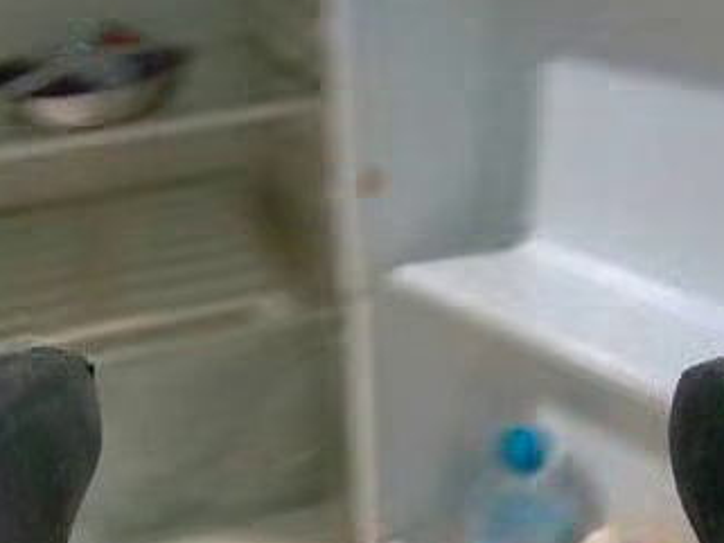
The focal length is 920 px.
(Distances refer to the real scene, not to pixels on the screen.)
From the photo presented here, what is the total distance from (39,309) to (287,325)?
213 mm

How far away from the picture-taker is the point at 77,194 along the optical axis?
2.941 feet

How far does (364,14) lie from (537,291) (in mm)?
164

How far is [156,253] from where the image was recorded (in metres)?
0.84

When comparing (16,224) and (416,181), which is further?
(16,224)

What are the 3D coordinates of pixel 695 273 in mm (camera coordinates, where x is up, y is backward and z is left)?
(-2, -442, -160)

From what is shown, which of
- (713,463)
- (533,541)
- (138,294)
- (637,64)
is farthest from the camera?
(138,294)

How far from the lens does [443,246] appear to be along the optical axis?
51.4 centimetres

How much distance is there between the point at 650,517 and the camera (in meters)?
0.53

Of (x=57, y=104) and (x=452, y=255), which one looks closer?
(x=452, y=255)

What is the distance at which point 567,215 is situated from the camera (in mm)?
495

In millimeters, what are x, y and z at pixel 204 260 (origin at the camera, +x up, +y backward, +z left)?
(10, -830, 143)

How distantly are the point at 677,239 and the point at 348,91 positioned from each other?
0.581 ft

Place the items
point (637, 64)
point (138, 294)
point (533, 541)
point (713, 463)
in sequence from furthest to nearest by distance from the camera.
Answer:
point (138, 294)
point (533, 541)
point (637, 64)
point (713, 463)

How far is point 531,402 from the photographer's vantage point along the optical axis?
0.58 metres

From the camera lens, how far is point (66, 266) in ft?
2.69

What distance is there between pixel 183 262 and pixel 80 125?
19.8cm

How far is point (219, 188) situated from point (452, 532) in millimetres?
463

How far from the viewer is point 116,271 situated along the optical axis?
2.671ft

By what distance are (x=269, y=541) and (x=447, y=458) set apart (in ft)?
1.05

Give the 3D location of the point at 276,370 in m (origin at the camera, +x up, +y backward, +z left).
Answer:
(-0.089, -0.810, 0.076)

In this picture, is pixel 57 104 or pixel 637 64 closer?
pixel 637 64

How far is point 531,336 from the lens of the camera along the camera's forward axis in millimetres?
448
